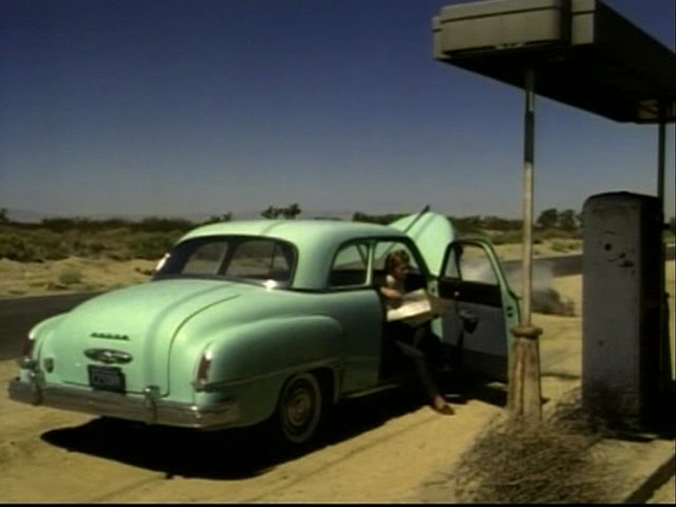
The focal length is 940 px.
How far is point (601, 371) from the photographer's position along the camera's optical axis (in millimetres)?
6988

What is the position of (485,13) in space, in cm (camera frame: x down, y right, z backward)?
(-161, 99, -629)

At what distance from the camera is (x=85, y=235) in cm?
7306

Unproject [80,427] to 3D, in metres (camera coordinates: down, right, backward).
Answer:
(1.40, -2.07, -7.55)

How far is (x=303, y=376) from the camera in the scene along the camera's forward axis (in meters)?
6.76

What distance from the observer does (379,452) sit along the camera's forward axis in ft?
22.4

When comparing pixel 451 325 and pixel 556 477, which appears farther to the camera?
pixel 451 325

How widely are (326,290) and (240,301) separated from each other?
939 millimetres

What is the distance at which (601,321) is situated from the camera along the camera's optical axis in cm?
695

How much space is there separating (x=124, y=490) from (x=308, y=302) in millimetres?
1939

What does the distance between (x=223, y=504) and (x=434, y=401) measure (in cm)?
320

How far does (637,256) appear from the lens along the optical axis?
6.83 m

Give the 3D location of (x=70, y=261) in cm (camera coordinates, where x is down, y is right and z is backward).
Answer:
(34, -1143, -4012)

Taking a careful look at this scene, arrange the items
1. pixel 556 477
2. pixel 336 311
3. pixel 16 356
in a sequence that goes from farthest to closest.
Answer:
pixel 16 356 > pixel 336 311 > pixel 556 477

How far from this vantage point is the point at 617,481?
216 inches

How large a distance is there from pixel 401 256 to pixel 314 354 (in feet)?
6.07

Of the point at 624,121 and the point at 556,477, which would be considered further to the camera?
the point at 624,121

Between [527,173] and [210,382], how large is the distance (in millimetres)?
2630

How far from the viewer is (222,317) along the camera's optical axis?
6.21 metres

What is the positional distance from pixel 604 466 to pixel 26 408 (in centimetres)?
513

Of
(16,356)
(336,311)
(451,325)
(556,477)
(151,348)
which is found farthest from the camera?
(16,356)

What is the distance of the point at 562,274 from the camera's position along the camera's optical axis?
36.5 meters

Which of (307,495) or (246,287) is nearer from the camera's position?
(307,495)
